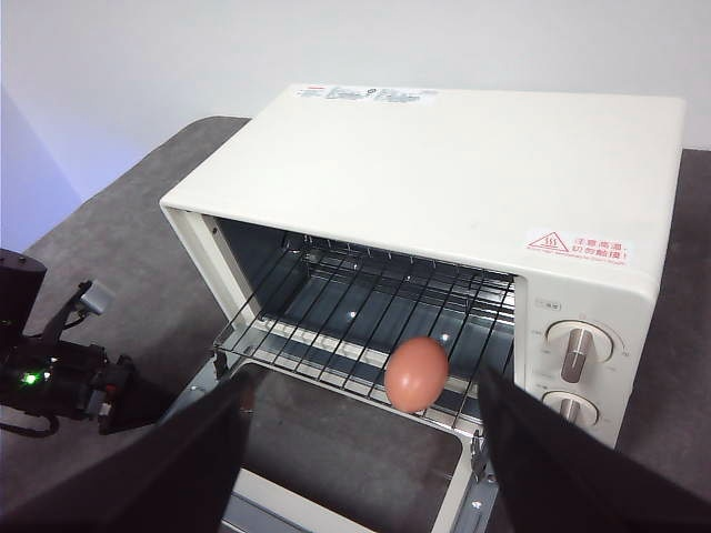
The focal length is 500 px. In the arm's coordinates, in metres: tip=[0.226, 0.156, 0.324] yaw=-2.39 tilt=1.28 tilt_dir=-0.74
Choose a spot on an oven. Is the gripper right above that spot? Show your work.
Oven: at (467, 167)
Spot straight below the gripper: below the image
Offset right in the image: about 0.053 m
Offset up in the image: about 0.243 m
Image right, in the arm's axes = (cos(yaw), sin(yaw)) = (cos(-2.39), sin(-2.39)) = (-0.731, -0.683)
Image up, in the arm's axes = (-sin(yaw), cos(yaw)) = (0.683, -0.731)
Move = offset right * image right + offset up * image up = 0.053 * (-0.731, -0.683) + 0.243 * (0.683, -0.731) = (0.127, -0.214) m
Target = tip + move = (0.226, 0.156) + (0.127, -0.214) = (0.353, -0.058) m
Distance to move = sqrt(0.127^2 + (-0.214)^2) = 0.249 m
Lined up (within 0.02 m)? 0.249 >= 0.02, so no
